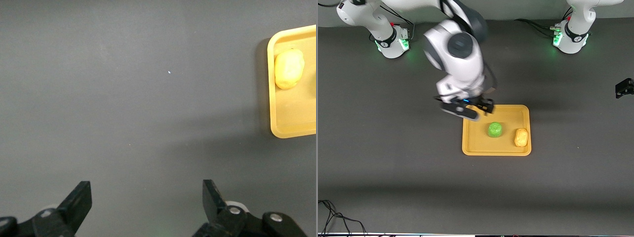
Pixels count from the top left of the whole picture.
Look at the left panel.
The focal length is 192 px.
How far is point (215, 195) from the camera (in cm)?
12.4
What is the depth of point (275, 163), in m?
0.543
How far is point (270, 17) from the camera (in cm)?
45.8
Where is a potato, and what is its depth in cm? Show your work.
Location: (289, 68)
Opposite edges: (289, 50), (289, 89)
Apparent size = 89 - 50 = 39 px
Real size ~ 9.1 cm
Distance = focal length * real size / apparent size = 192 * 9.1 / 39 = 44.8 cm
